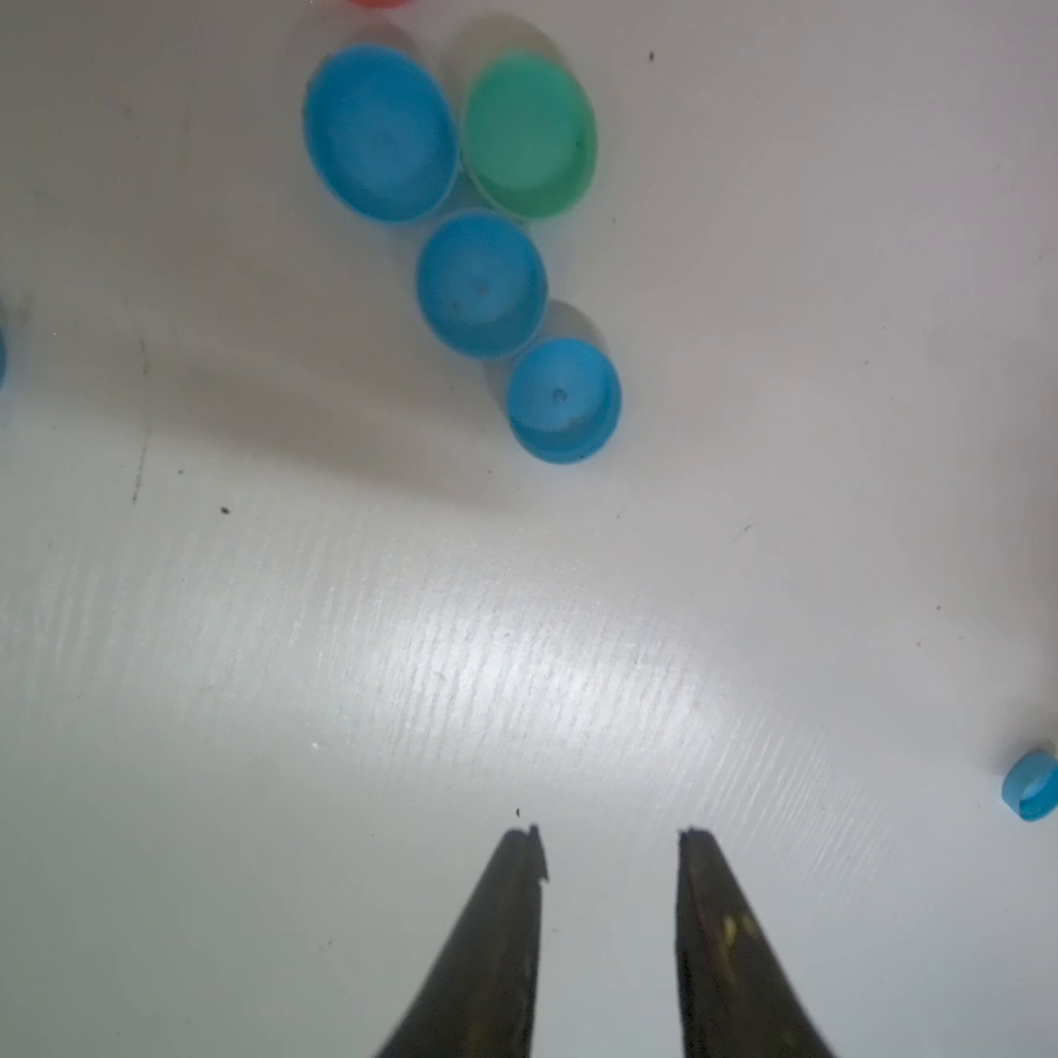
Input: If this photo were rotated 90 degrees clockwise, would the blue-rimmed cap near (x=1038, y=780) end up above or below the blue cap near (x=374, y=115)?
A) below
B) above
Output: A) below
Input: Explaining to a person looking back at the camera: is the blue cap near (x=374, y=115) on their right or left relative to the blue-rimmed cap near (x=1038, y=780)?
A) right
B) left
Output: A) right
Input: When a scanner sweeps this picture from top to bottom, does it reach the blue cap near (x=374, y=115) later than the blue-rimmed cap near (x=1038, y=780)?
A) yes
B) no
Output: B) no
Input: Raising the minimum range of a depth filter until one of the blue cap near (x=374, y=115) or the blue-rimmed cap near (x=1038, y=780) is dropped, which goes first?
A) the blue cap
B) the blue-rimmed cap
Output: A) the blue cap
